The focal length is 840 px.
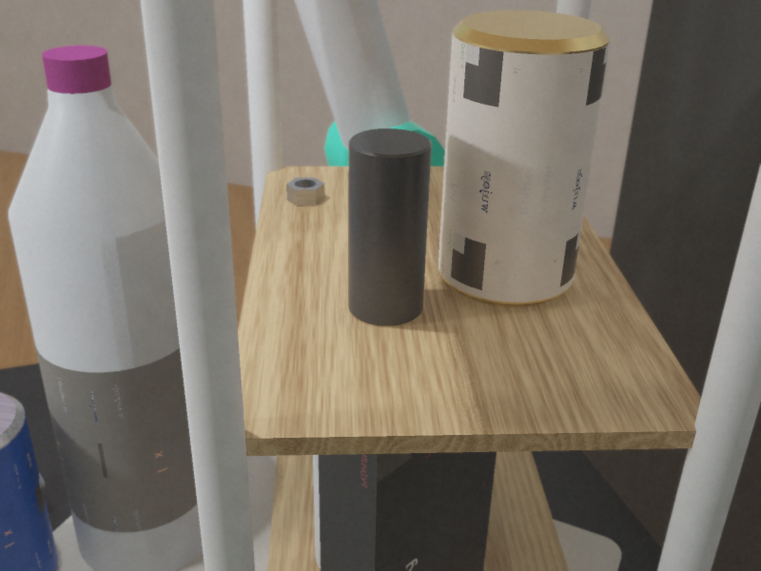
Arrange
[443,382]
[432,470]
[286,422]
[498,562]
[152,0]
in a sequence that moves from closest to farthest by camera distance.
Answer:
1. [152,0]
2. [286,422]
3. [443,382]
4. [432,470]
5. [498,562]

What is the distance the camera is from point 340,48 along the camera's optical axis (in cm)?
56.8

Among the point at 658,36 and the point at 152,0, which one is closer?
the point at 152,0

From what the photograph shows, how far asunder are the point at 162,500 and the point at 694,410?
31.2cm

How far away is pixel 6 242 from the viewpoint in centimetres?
257.6

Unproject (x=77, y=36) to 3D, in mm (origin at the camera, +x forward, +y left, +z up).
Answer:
(2937, 1059, 870)

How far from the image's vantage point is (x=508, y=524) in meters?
0.55

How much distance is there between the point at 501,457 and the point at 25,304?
1947 millimetres

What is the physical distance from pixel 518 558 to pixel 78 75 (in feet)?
1.24

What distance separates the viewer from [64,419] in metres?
0.47

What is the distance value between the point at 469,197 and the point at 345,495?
0.15 meters

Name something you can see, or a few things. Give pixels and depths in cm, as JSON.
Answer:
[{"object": "bottle", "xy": [107, 323], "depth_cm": 42.8}, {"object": "can", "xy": [518, 152], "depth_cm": 34.9}]

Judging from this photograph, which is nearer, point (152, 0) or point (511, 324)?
point (152, 0)

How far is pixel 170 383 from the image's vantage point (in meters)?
0.47

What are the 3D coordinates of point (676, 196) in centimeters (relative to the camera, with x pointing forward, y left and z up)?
(76.5, -27.0, 8.1)

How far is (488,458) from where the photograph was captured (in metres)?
0.44

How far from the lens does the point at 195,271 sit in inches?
10.18

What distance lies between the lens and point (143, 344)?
442mm
